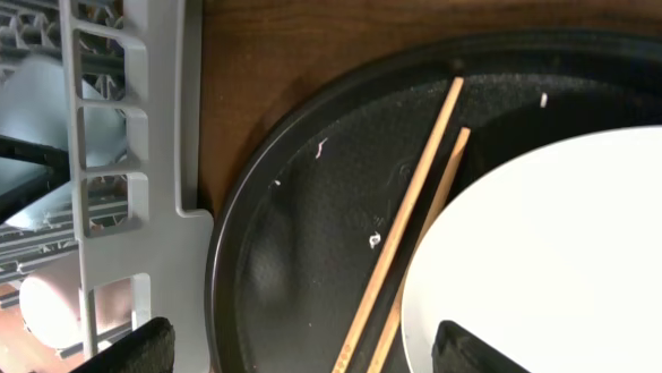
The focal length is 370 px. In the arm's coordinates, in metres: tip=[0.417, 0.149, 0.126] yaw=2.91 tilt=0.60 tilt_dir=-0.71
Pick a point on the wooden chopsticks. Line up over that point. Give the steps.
Wooden chopsticks: at (392, 247)
Where the gripper would land: (415, 242)
Offset right in the image ≈ -0.017 m
Offset up in the image ≈ -0.009 m
Image right, in the arm's axes = (cos(yaw), sin(yaw)) = (cos(2.91), sin(2.91)) = (-0.973, 0.230)
Image up, in the arm's axes = (-sin(yaw), cos(yaw)) = (-0.230, -0.973)
Move = offset right × image right + offset up × image up = -0.017 × (-0.973, 0.230) + (-0.009) × (-0.230, -0.973) = (0.019, 0.005) m
Target = tip + move = (0.417, 0.149) + (0.019, 0.005) = (0.436, 0.154) m
Distance to move = √(0.019² + 0.005²) = 0.01965 m
Lined up already (within 0.02 m)? 0.01965 < 0.02, so yes
